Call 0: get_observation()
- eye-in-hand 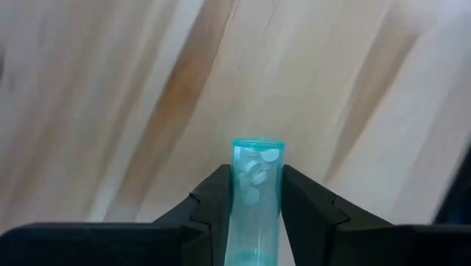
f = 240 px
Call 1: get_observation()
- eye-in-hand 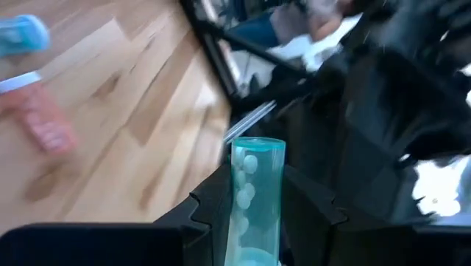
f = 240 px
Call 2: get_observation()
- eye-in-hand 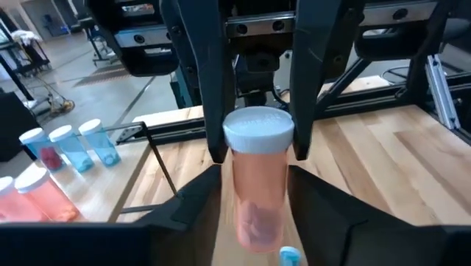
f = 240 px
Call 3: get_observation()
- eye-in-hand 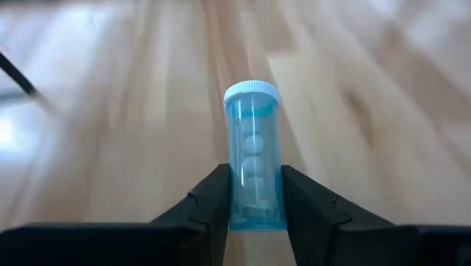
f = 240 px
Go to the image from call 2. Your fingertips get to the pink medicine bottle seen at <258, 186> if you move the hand 1 mm to the left, 2 mm down and 4 mm back.
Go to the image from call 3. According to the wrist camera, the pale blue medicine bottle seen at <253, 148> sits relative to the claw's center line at 16 mm up.
